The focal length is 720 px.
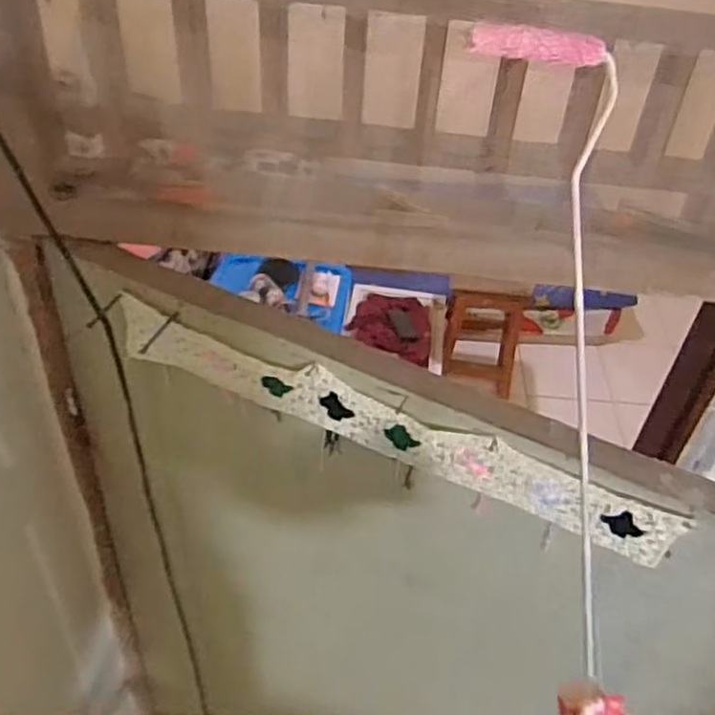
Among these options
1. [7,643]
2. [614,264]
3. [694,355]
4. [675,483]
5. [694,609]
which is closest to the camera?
[675,483]

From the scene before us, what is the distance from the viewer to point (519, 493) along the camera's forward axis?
0.68 metres

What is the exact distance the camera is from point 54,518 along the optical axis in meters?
1.11

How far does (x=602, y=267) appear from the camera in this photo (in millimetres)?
838

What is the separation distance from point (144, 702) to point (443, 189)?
1394mm

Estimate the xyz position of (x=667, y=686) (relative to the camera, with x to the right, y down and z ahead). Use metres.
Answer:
(0.328, 0.338, 0.782)

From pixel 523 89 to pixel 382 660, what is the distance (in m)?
0.81

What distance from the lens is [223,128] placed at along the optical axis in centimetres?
74.3

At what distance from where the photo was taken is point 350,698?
118.3cm

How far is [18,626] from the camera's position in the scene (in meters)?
1.11

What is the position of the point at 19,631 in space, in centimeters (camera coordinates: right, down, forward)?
(-47.1, 37.5, 112.1)

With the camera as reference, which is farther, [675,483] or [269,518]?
[269,518]

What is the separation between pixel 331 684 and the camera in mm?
1197

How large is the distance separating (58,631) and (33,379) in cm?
48.4

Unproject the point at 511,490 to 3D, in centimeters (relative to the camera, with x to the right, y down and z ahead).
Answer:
(14.7, 12.0, 68.3)

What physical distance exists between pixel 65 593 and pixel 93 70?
0.83 meters

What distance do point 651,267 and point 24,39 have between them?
2.328ft

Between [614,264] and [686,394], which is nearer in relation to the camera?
[614,264]

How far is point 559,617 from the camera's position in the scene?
32.93 inches

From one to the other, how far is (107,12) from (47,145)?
0.15m

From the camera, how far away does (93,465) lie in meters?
1.11

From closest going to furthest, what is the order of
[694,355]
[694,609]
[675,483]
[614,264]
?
[675,483]
[694,609]
[614,264]
[694,355]

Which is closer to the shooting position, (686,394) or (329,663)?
(686,394)
